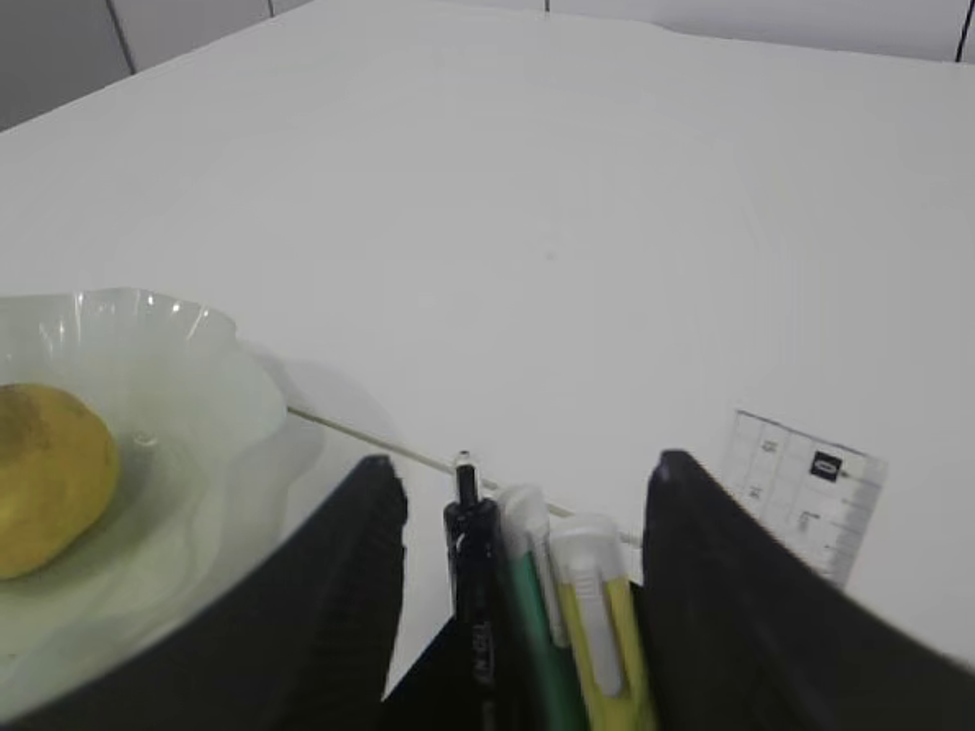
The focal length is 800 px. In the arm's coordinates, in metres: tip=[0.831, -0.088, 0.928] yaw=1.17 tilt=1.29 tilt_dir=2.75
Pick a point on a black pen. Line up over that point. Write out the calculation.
Black pen: at (475, 566)
Spot straight below the gripper: (527, 704)
Gap right in the image ~ -0.011 m
Gap up in the image ~ 0.017 m
Image right, in the arm's axes = (cos(yaw), sin(yaw)) = (cos(1.17), sin(1.17)) = (0.390, 0.921)
Image up, in the arm's axes = (-sin(yaw), cos(yaw)) = (-0.921, 0.390)
Move = gap right * image right + gap up * image up = -0.011 * (0.390, 0.921) + 0.017 * (-0.921, 0.390) = (-0.020, -0.004) m
Target = tip + move = (0.831, -0.088) + (-0.020, -0.004) = (0.811, -0.092) m
Length of the move = sqrt((-0.020)**2 + (-0.004)**2) = 0.02040 m
Lined up to begin with (within 0.02 m)? 0.02040 >= 0.02, so no
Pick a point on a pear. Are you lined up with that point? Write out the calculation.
Pear: at (51, 476)
Spot straight below the gripper: (527, 704)
Gap right in the image ~ -0.172 m
Gap up in the image ~ 0.114 m
Image right, in the arm's axes = (cos(yaw), sin(yaw)) = (cos(1.17), sin(1.17)) = (0.390, 0.921)
Image up, in the arm's axes = (-sin(yaw), cos(yaw)) = (-0.921, 0.390)
Move = gap right * image right + gap up * image up = -0.172 * (0.390, 0.921) + 0.114 * (-0.921, 0.390) = (-0.172, -0.114) m
Target = tip + move = (0.831, -0.088) + (-0.172, -0.114) = (0.659, -0.202) m
Length of the move = sqrt((-0.172)**2 + (-0.114)**2) = 0.206 m
Lined up (within 0.02 m)? 0.206 >= 0.02, so no
